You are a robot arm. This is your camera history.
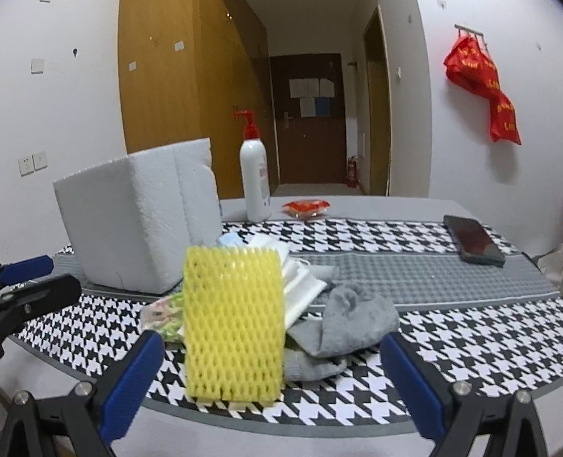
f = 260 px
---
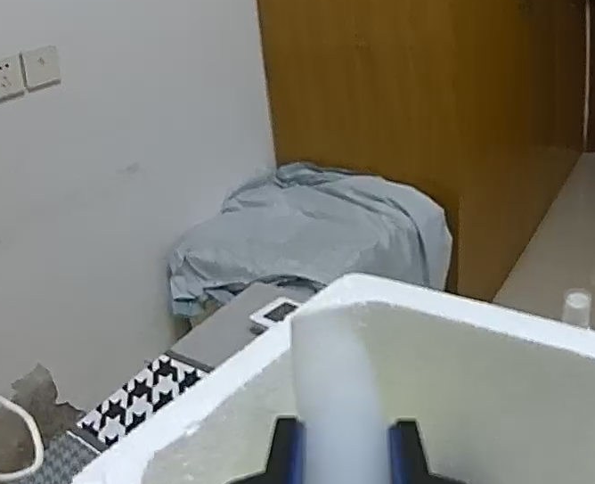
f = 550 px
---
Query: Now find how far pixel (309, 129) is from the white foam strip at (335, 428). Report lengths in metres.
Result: 1.514 meters or so.
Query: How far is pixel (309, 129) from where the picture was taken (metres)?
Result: Estimated at 1.587 meters.
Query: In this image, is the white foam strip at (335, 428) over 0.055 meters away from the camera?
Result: Yep.
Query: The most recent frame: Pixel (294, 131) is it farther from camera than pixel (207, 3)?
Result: Yep.
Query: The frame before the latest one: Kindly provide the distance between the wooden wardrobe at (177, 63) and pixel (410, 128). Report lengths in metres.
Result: About 1.490 meters.
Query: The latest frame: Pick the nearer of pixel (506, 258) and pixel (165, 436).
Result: Pixel (165, 436) is nearer.
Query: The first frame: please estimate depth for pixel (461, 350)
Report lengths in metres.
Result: Its depth is about 0.166 meters.
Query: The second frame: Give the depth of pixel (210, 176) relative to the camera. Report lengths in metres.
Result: It's roughly 1.486 meters from the lens.
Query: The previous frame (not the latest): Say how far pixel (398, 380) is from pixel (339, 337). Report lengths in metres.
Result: Close to 0.081 meters.
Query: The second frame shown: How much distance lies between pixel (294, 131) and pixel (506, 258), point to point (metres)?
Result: Roughly 0.935 meters.
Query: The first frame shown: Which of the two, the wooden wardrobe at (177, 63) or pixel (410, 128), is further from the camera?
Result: That would be pixel (410, 128).
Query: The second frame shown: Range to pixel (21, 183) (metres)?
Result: I'd say 1.032 meters.
